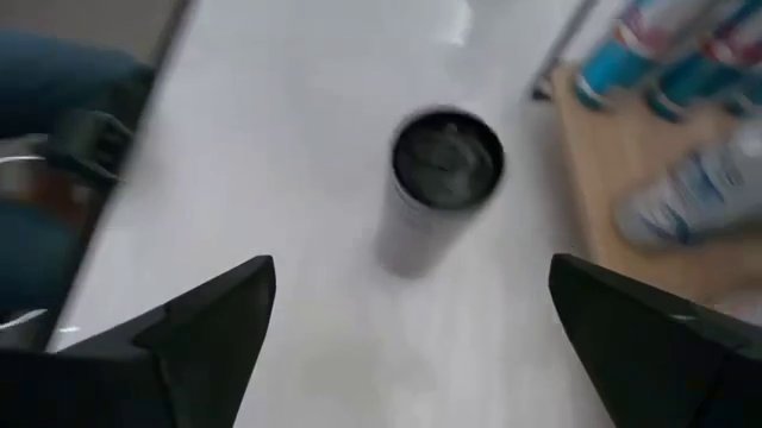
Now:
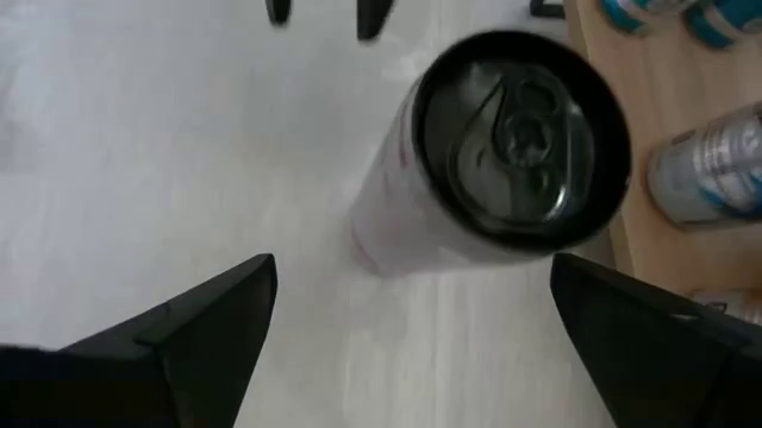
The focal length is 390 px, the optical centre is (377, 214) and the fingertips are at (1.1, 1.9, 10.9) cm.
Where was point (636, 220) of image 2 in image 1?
[611, 250]
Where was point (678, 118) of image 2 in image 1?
[641, 173]
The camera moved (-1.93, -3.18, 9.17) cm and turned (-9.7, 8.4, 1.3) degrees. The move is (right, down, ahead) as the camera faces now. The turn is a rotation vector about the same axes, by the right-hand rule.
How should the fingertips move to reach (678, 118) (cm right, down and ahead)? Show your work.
Same point in image 1: (641, 173)
Lens distortion: small
Without the rotation = (641, 173) rotated by (9.7, -8.4, -1.3) degrees = (570, 105)
Parallax in x = 570 - 678 = -108 px
Pixels from centre = 570 - 377 = 193 px
Depth = (focal length · move right - pixels from centre · move ahead) / parallax = (390 · (-1.93) - 193 · 9.17) / (-108) = (-752.7 - 1769.81) / (-108) = -2522.51 / (-108) = 23.4 cm
Right of the camera ≈ 18.3 cm
Down from the camera ≈ -5.8 cm
Offset = (right, down, depth) - fingertips = (18.3, -5.8, 23.4) - (1.1, 1.9, 10.9) = (17.2, -7.7, 12.5) cm
Is that point where the fingertips would close? no
